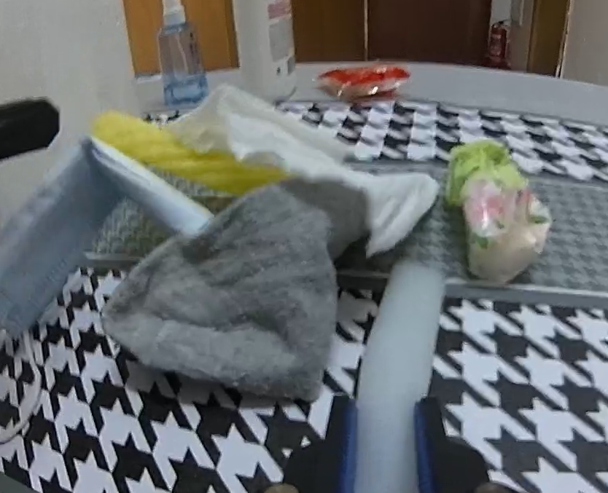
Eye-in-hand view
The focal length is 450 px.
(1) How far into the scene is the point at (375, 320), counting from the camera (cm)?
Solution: Its depth is about 15.7 cm.
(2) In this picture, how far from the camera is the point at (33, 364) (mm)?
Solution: Maybe 171 mm.
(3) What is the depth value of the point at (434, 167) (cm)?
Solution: 26.7 cm from the camera.
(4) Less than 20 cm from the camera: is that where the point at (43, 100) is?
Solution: yes
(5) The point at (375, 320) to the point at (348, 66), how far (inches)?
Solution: Straight line: 16.8 in.
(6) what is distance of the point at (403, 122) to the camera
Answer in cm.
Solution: Depth: 33.5 cm.
